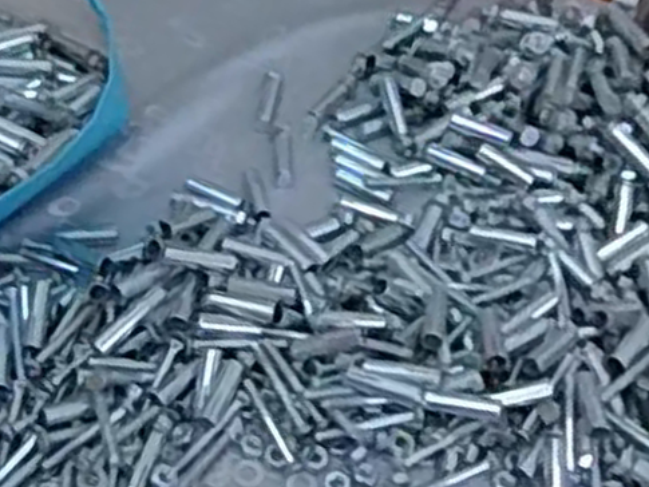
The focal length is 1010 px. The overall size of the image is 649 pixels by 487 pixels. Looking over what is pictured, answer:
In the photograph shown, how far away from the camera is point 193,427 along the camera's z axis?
52.5 cm

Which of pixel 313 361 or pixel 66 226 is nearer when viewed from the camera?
pixel 313 361

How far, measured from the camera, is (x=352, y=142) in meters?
0.698

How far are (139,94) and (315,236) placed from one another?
6.79 inches

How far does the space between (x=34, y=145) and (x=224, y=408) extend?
0.190m

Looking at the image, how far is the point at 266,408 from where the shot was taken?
0.538 metres

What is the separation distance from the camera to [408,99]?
71.9 cm

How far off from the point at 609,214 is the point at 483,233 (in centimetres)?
8.2

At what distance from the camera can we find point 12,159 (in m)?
0.556

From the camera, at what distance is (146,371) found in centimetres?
53.5

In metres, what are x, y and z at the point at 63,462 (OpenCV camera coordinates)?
(-0.132, 0.112, 0.493)

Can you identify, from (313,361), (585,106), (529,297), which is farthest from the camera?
(585,106)

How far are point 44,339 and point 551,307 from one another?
28.7 cm

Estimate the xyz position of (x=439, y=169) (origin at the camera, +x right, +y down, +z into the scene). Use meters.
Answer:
(0.070, -0.047, 0.688)

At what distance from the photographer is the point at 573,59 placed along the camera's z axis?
0.725 metres

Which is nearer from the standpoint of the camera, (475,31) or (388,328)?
(388,328)

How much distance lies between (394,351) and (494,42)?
282 mm

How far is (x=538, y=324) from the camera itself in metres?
0.593

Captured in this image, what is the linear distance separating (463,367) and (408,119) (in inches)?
8.47

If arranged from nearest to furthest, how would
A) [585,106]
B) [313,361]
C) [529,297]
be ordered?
[313,361] → [529,297] → [585,106]

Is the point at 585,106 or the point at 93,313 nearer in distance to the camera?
the point at 93,313

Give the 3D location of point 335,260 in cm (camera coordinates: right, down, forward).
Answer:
(0.4, 1.1, 61.3)

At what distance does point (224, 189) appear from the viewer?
64.7 centimetres
